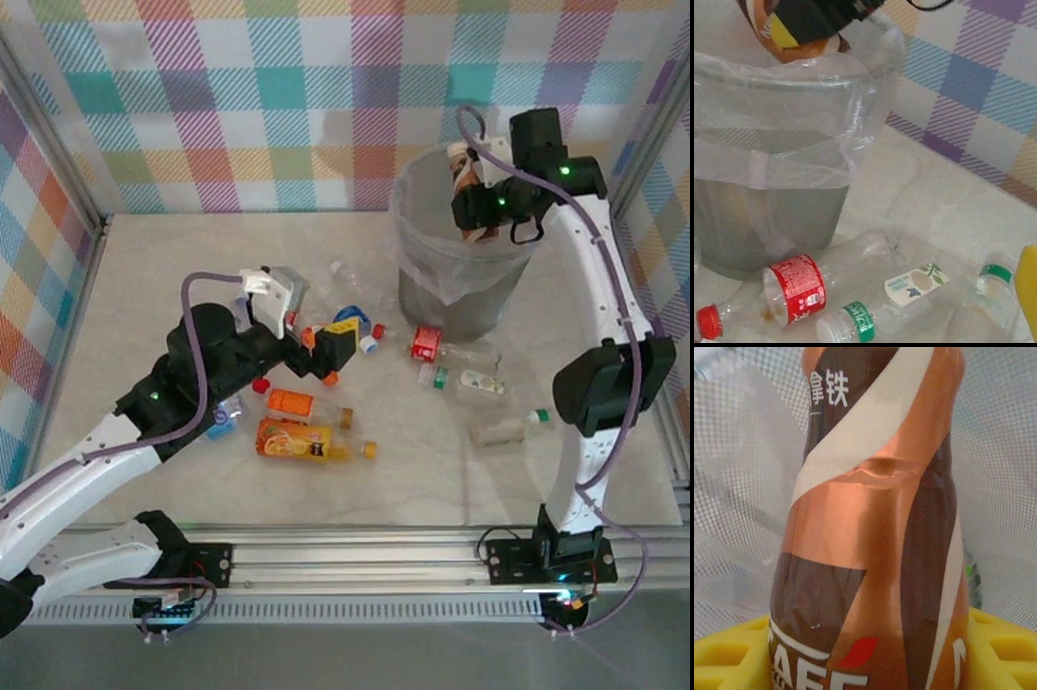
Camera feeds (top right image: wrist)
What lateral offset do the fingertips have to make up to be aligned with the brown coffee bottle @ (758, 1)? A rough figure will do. 51 mm to the left or so.
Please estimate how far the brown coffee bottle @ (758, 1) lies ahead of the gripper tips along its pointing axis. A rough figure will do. The brown coffee bottle @ (758, 1): 307 mm.
